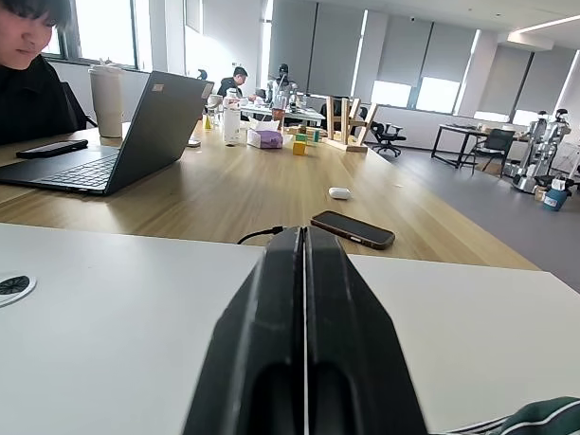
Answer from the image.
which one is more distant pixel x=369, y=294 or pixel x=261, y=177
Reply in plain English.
I'd go with pixel x=261, y=177.
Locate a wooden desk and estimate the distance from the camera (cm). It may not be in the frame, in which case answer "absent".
x=227, y=191, 66.6 centimeters
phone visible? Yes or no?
yes
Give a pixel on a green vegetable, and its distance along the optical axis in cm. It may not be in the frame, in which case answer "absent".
absent
